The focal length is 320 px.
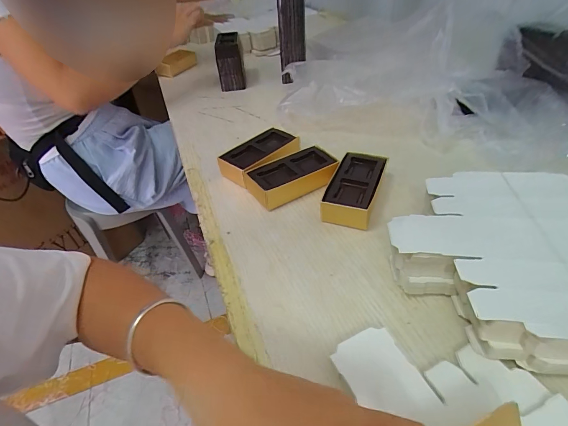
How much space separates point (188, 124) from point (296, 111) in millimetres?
231

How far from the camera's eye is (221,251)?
0.354 meters

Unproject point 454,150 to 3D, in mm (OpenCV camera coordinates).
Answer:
(246, -90, 456)

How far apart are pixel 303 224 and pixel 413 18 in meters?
0.382

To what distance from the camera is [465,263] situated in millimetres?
258

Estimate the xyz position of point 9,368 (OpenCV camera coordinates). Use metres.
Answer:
(-0.186, 0.105, 0.214)

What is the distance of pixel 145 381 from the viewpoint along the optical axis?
3.102 feet

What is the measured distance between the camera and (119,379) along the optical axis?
953mm

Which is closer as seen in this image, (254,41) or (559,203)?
(559,203)

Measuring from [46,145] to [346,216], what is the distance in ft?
2.430

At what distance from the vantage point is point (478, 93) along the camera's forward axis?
445mm

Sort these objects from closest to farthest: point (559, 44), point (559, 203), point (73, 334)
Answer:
point (73, 334), point (559, 203), point (559, 44)

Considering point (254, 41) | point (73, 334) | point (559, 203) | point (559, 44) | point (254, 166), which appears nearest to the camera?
point (73, 334)

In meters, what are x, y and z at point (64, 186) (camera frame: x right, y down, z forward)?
(-0.550, -0.065, 0.789)

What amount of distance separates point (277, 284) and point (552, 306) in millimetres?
220

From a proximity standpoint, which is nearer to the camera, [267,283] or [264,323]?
[264,323]

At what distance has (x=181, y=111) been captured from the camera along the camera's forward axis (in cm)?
65.3

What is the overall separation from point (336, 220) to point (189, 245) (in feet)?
3.704

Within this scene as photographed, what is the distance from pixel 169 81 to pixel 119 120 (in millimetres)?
166

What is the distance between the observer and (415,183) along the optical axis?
0.429m

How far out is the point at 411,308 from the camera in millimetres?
288

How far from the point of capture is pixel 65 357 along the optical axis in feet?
3.260

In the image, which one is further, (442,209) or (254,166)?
(254,166)
